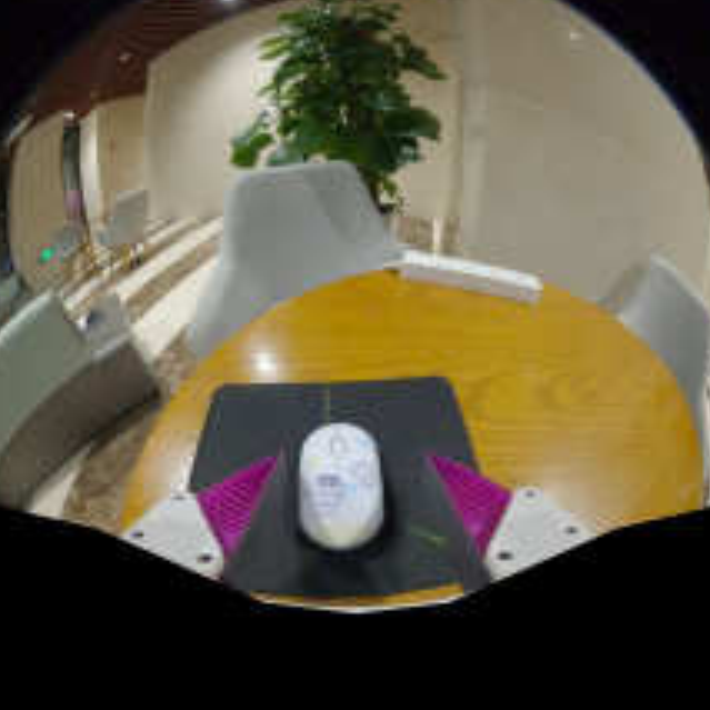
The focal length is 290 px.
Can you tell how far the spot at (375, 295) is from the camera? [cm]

41.2 cm

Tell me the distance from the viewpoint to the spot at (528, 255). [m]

0.786 m

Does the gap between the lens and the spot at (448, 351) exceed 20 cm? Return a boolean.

true

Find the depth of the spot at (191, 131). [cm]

264.6 cm

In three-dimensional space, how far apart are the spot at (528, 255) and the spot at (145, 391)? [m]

1.689 m

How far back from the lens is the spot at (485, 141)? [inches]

23.4 in

